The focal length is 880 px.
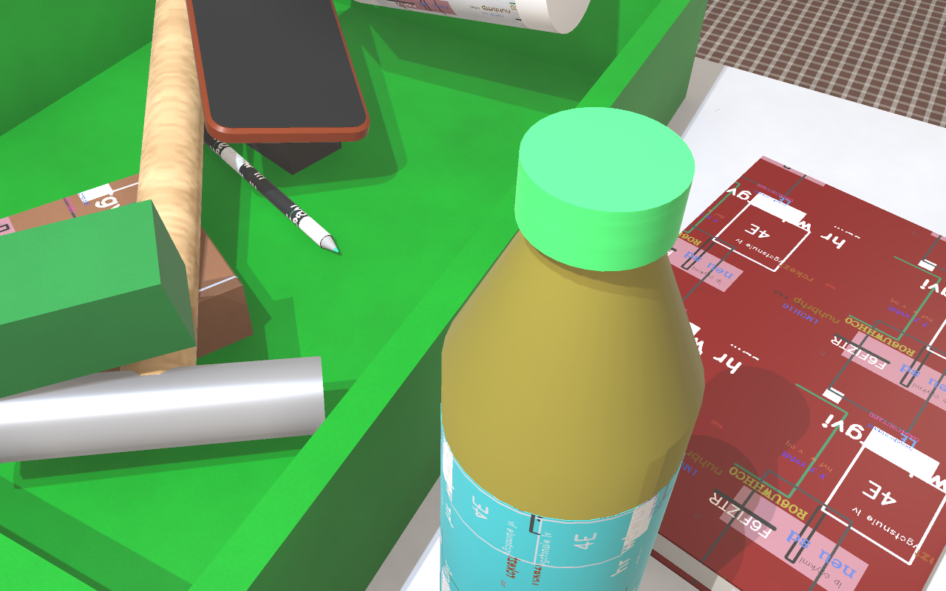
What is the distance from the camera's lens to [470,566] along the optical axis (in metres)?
0.214

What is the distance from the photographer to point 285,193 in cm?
41.6

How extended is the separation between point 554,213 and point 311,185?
11.54 inches

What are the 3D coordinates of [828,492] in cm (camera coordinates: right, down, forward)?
(11.8, 6.6, 29.4)

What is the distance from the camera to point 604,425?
0.166 metres

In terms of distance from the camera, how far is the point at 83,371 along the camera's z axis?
0.275 m

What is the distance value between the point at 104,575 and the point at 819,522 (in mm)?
230

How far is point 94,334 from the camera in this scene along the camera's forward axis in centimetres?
26.2

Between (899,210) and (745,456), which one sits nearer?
(745,456)

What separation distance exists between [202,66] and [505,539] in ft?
0.902

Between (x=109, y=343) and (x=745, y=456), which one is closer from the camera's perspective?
(x=109, y=343)

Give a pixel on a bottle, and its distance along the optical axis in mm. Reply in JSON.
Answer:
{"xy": [572, 367], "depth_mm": 161}

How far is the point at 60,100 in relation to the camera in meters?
0.465

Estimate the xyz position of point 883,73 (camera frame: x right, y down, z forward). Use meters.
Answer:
(0.883, -0.477, 1.897)

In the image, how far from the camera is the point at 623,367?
16.2 centimetres

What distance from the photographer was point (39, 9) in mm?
436

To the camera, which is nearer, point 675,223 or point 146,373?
point 675,223
